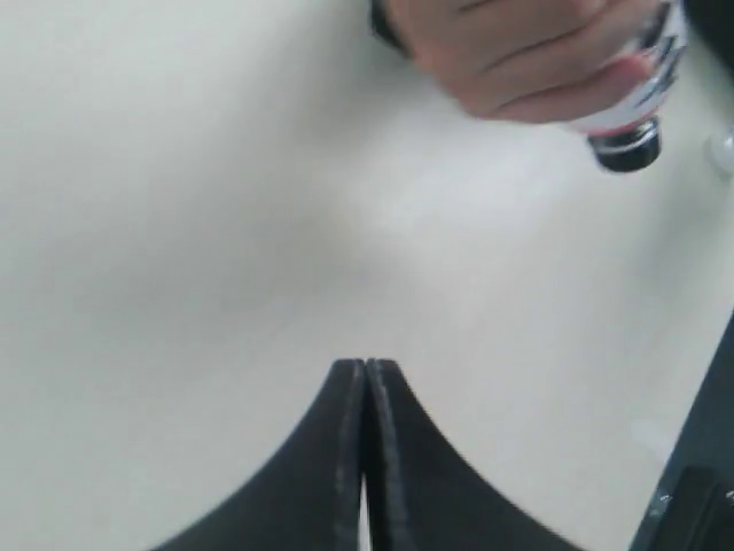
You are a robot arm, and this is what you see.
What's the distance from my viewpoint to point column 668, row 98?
47.2 cm

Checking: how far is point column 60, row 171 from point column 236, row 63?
11.0 cm

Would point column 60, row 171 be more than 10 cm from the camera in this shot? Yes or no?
Yes

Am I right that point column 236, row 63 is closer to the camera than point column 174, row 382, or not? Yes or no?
No

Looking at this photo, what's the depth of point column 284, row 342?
29.7 cm

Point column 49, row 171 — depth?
26.7 cm

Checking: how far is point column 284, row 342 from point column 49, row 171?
13.9 cm

